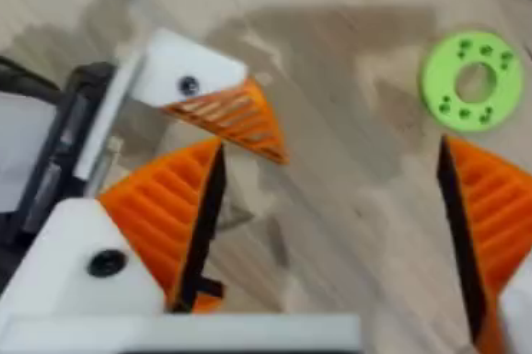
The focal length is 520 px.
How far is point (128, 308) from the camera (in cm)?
12.4
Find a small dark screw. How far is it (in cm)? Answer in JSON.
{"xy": [109, 260], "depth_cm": 14.3}
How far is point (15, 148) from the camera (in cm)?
24.7
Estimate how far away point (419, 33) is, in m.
0.459
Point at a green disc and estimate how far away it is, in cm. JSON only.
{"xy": [466, 49], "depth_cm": 44.5}
